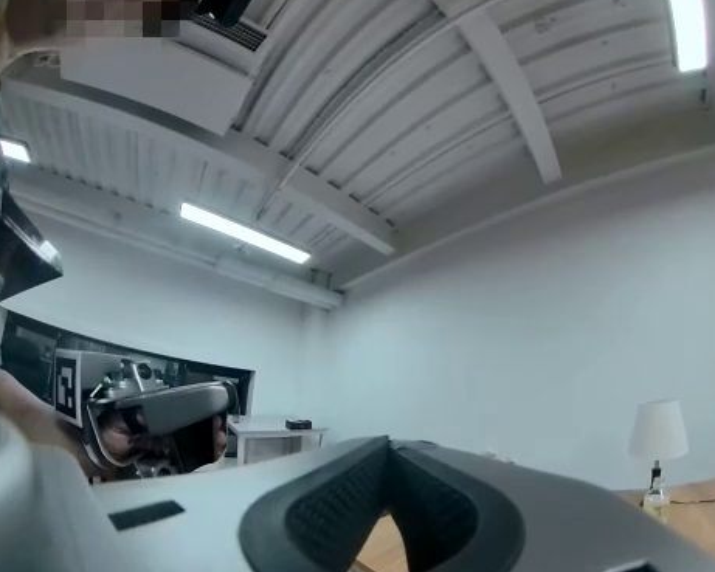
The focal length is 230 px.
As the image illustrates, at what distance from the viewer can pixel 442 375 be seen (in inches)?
62.39

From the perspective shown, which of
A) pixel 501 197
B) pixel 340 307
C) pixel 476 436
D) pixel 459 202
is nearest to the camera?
pixel 476 436

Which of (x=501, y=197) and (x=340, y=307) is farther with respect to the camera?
(x=340, y=307)

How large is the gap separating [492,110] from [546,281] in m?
1.143

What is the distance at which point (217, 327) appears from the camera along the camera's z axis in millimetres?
2632

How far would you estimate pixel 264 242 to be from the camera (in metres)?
1.867

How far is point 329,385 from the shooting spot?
104.81 inches

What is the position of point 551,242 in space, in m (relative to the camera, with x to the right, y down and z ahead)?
(1.189, -0.310, 1.199)

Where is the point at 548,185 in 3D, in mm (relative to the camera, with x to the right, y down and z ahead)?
(1235, -719, 1250)

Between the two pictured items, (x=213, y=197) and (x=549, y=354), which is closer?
(x=549, y=354)

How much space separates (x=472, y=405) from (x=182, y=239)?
2.842m

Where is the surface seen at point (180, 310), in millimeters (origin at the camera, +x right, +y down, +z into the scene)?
(-2049, 229, 2435)

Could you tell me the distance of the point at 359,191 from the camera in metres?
2.023

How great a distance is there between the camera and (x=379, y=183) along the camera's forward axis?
6.304ft

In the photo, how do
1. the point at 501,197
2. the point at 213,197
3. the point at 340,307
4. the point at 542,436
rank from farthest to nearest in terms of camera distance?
1. the point at 340,307
2. the point at 213,197
3. the point at 501,197
4. the point at 542,436

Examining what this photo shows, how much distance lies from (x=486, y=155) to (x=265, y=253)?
103.41 inches

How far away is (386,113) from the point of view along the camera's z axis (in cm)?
136.5

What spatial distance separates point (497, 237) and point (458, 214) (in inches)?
15.37

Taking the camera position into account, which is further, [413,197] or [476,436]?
[413,197]

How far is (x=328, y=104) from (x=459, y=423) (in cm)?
228.3

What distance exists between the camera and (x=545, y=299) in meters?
1.159

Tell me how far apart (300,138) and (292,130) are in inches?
3.10

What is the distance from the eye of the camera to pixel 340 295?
9.790 feet
